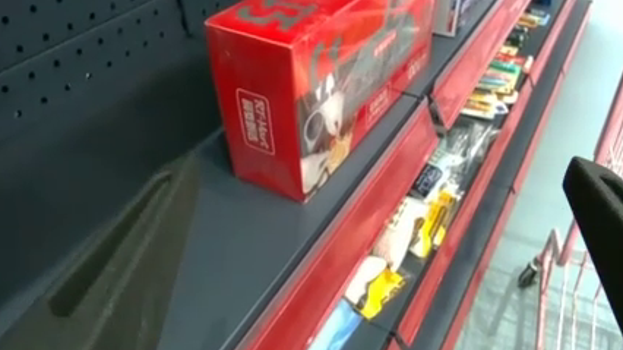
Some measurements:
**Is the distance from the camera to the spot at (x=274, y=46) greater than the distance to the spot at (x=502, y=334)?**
No.

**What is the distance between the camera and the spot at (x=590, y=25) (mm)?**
2518 mm.

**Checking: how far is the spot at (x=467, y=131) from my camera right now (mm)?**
1027 mm.

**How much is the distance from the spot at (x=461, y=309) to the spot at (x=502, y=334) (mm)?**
177 mm.

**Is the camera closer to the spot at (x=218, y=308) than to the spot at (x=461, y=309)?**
Yes.

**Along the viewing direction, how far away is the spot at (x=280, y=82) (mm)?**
290 mm.

